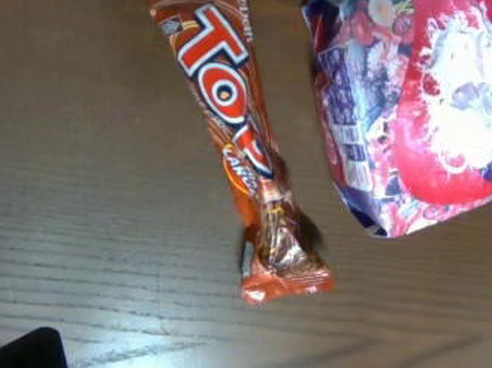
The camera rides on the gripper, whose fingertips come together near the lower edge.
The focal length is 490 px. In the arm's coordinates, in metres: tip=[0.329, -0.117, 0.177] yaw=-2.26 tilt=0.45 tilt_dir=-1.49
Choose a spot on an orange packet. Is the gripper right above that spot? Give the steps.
Orange packet: at (199, 14)
Where the gripper would land: (185, 196)
Offset right in the image ≈ 0.005 m
Offset up in the image ≈ 0.093 m
Image right, in the arm's axes = (cos(yaw), sin(yaw)) = (cos(-2.26), sin(-2.26)) = (-0.636, -0.772)
Image up, in the arm's axes = (-sin(yaw), cos(yaw)) = (0.772, -0.636)
Move = offset right × image right + offset up × image up = 0.005 × (-0.636, -0.772) + 0.093 × (0.772, -0.636) = (0.069, -0.063) m
Goal = tip + move = (0.329, -0.117) + (0.069, -0.063) = (0.398, -0.180) m
Distance to move = √(0.069² + (-0.063)²) = 0.093 m
Lined up (within 0.02 m)? 0.093 ≥ 0.02, so no
